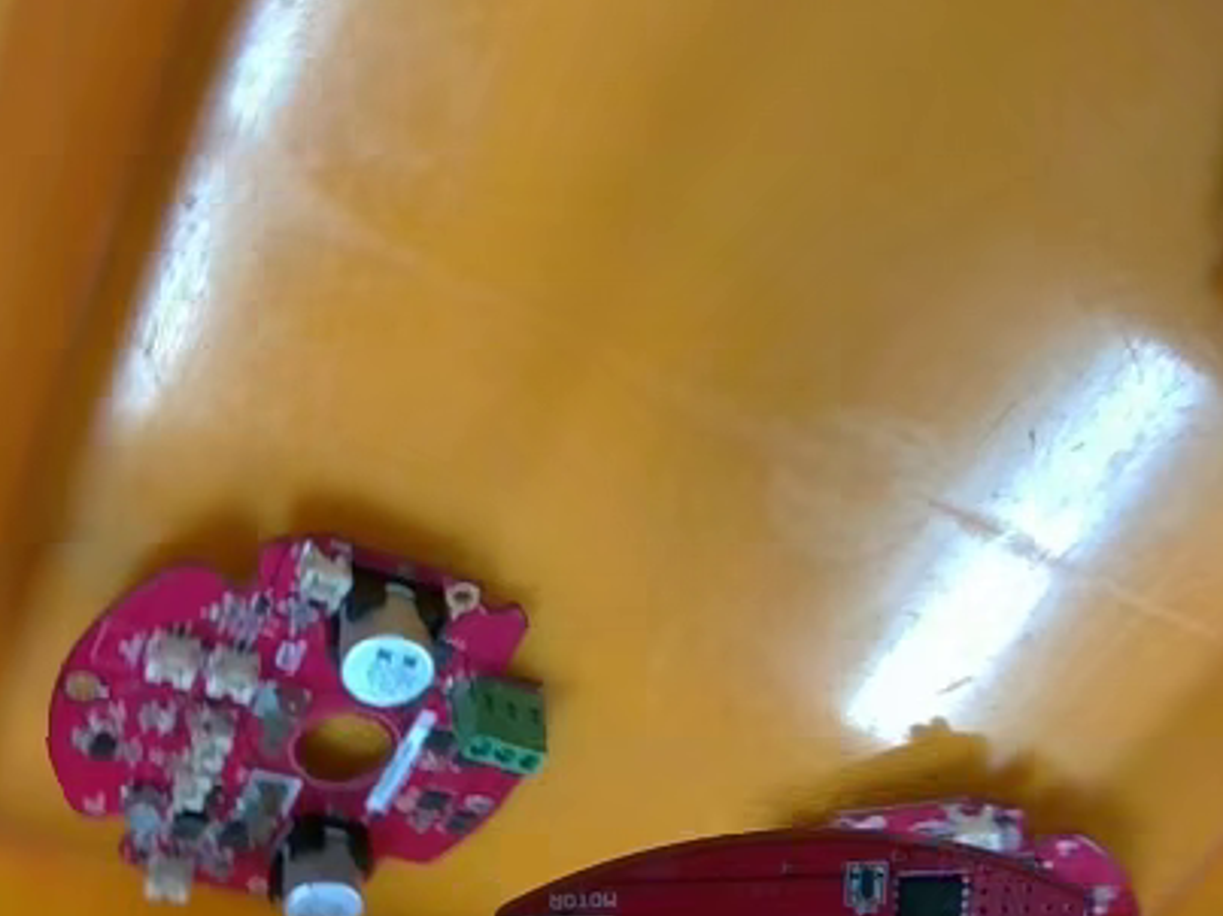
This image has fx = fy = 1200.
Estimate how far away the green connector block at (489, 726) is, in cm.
22.4
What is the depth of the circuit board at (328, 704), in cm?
22.1
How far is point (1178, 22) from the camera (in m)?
0.176
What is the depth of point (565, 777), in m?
0.248
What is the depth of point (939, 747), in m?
0.249
